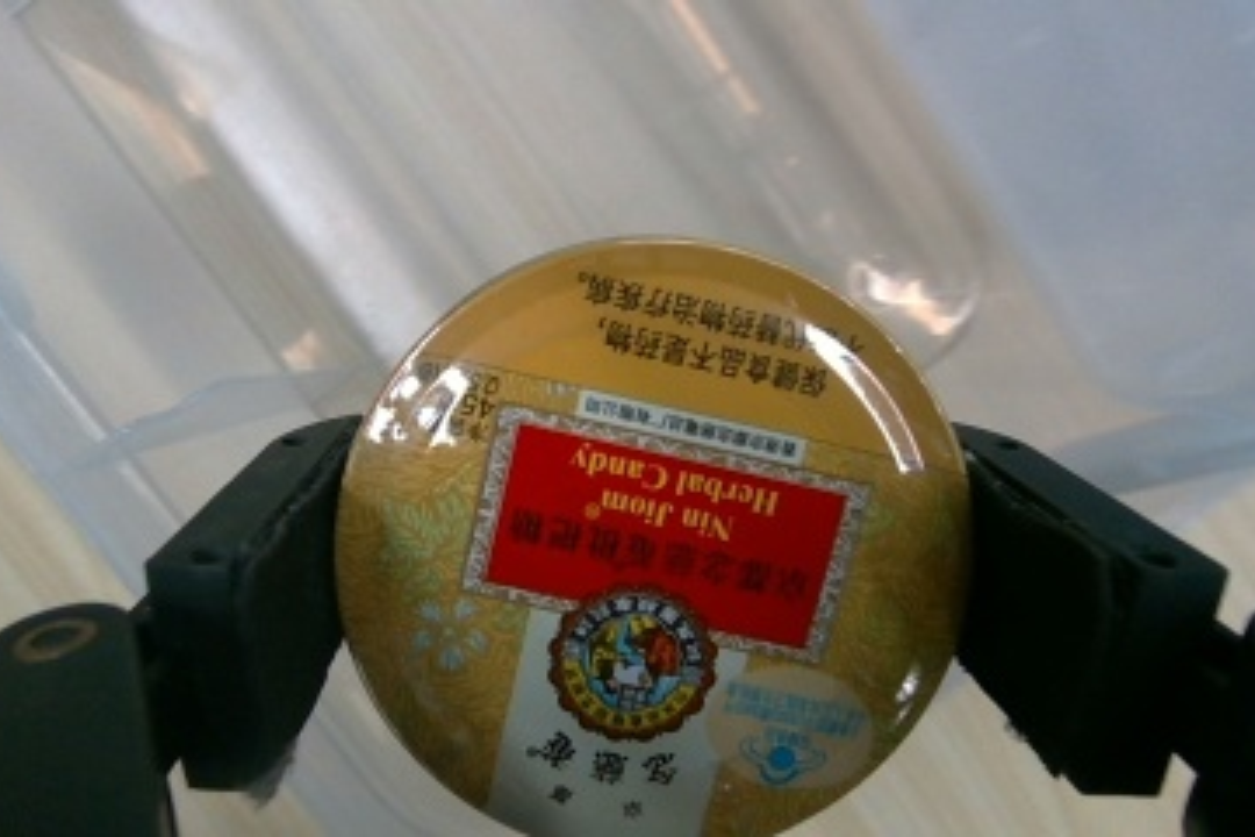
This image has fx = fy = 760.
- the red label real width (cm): 1.2
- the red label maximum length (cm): 3.1
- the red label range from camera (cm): 7.0
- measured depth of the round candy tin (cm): 7.1
